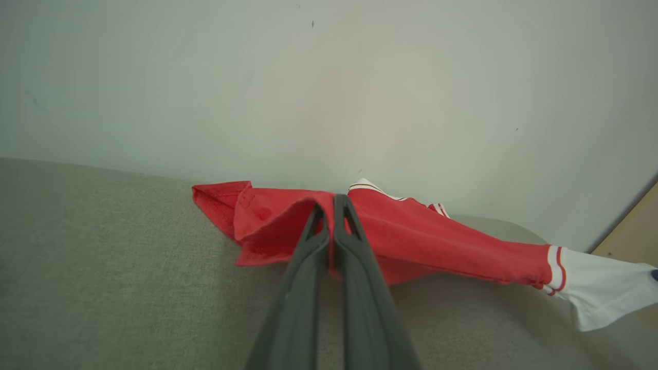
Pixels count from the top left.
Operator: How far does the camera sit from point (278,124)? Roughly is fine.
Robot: 46 cm
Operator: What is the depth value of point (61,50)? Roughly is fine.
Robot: 33 cm
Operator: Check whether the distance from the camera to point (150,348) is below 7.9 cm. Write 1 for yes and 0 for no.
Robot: 0
